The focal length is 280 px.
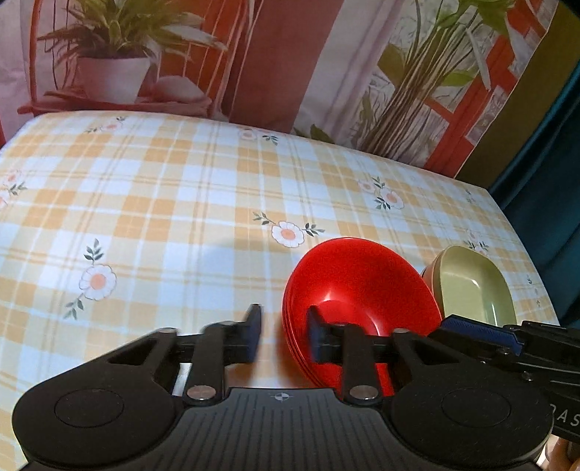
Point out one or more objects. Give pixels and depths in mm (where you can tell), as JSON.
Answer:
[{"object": "table", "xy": [177, 203], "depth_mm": 236}, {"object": "dark teal curtain", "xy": [553, 174]}]

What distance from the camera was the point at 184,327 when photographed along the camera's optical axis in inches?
6.74

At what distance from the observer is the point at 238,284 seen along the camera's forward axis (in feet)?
0.674

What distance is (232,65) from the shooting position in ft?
1.198

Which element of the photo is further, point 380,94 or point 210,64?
point 380,94

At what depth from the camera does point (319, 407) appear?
5.4cm

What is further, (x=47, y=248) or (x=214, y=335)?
(x=47, y=248)

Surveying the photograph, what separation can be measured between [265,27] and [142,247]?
346mm

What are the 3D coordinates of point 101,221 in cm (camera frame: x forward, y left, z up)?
(19.8, 16.1, 1.3)

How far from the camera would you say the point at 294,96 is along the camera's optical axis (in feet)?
1.374

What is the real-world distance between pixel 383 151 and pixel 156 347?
526 mm

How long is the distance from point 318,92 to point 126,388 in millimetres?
461

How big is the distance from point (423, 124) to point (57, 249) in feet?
1.868

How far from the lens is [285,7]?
0.294 meters

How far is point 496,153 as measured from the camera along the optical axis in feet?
1.799

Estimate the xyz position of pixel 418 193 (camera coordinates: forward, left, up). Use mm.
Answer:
(391, -197, 66)

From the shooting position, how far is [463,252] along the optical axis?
9.60 inches

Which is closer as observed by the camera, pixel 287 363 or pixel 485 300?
pixel 287 363
